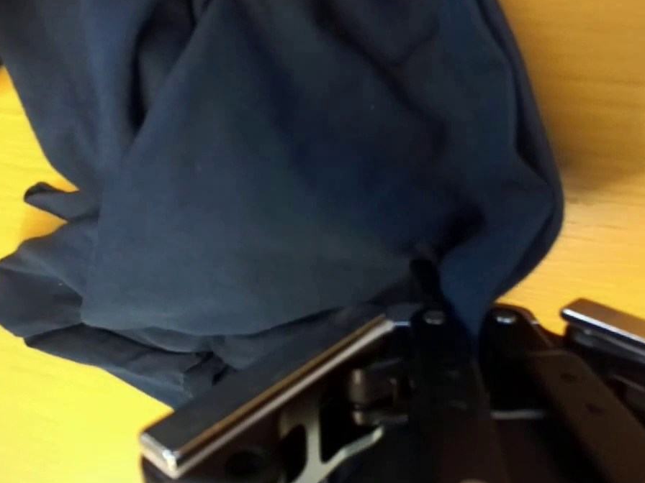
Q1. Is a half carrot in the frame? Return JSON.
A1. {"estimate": false}

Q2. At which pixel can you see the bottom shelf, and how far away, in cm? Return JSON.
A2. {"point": null, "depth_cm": null}

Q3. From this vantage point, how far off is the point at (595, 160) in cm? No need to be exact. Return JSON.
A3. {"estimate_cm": 16}

